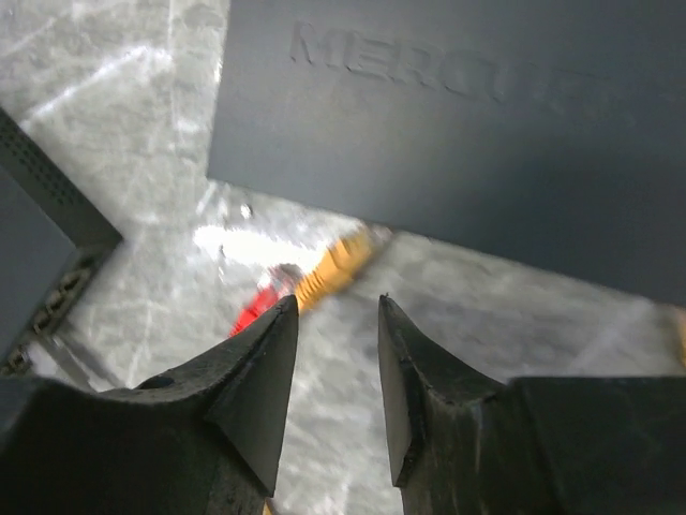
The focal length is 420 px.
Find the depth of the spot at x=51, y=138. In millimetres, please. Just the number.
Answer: 194
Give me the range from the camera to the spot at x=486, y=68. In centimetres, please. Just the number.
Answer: 11.8
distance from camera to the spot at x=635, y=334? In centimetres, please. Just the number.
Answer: 14.6
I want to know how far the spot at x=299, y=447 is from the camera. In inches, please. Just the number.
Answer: 7.6
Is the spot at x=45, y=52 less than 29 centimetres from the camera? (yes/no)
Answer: yes
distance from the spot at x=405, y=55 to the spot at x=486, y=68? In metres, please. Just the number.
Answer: 0.023
